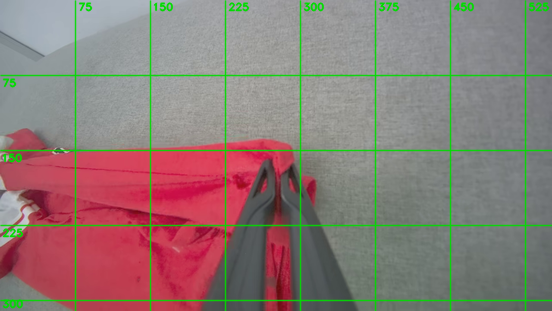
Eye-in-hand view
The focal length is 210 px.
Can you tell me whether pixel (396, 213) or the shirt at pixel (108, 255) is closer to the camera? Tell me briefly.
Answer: pixel (396, 213)
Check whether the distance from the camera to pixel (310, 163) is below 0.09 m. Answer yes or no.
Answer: No
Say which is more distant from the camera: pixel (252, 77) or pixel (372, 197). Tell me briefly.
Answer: pixel (252, 77)
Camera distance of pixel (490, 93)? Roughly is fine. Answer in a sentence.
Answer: It's roughly 0.13 m from the lens.
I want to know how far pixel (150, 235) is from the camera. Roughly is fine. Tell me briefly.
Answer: Approximately 0.17 m.
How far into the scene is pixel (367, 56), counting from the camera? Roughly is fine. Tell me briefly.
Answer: 0.17 m, roughly.
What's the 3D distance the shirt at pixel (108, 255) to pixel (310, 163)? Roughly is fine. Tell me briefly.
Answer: About 0.18 m.
